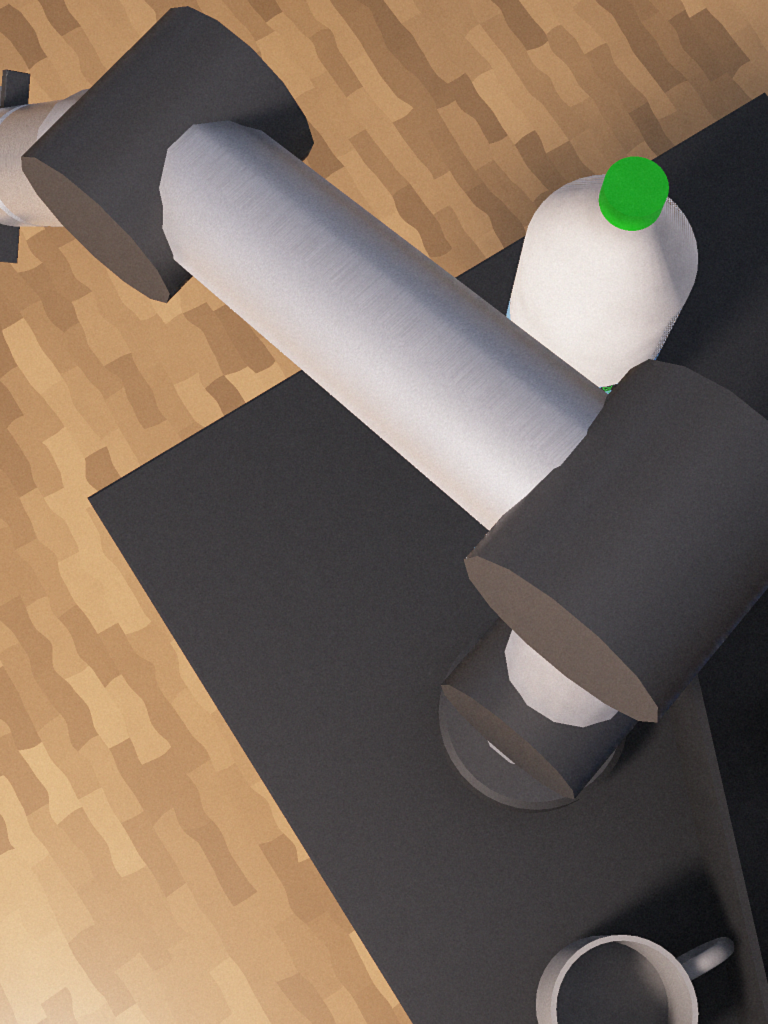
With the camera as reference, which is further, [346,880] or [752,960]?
[346,880]

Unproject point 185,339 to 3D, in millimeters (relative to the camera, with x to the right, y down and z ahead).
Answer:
(-206, -179, 1737)

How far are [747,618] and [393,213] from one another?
863 mm

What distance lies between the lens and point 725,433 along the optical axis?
548mm

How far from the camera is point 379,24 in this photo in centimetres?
183.1

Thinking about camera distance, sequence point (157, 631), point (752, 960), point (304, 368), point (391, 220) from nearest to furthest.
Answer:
point (304, 368)
point (752, 960)
point (157, 631)
point (391, 220)

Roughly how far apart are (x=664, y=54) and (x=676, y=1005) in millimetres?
1183

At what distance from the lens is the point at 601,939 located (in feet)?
2.99

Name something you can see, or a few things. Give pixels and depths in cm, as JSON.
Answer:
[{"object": "mug", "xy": [624, 981], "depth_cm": 97.6}]

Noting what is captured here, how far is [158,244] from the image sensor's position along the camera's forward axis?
2.249 ft

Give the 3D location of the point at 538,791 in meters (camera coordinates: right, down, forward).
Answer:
(0.090, 0.162, 0.971)

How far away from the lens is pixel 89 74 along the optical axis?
1811mm

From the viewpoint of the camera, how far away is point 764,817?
3.285 feet

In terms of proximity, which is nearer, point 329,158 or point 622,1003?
point 622,1003

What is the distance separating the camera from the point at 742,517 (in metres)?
0.55

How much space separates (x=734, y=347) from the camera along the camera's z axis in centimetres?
107.9

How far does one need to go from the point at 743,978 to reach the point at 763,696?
0.562 feet

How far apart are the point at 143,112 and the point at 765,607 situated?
1.748 feet
